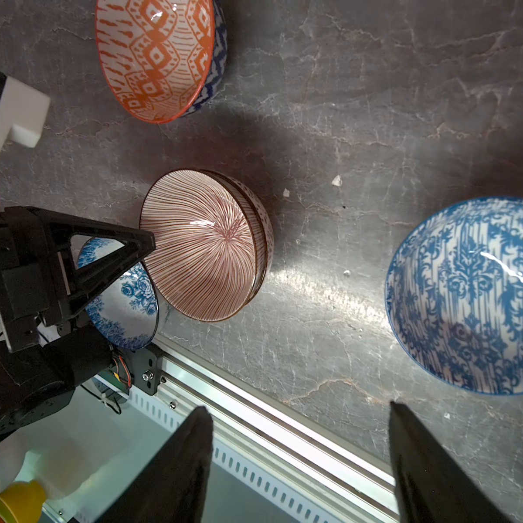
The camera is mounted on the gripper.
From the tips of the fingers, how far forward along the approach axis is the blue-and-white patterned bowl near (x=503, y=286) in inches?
4.7 in
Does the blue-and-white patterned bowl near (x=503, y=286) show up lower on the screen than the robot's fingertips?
no
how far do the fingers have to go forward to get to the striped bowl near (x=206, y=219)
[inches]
7.5 in
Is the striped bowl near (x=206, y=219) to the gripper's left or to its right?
left
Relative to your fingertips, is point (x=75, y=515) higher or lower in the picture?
lower
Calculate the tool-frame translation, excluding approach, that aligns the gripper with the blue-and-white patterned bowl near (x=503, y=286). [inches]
5.8 in right, then 1.0 in down
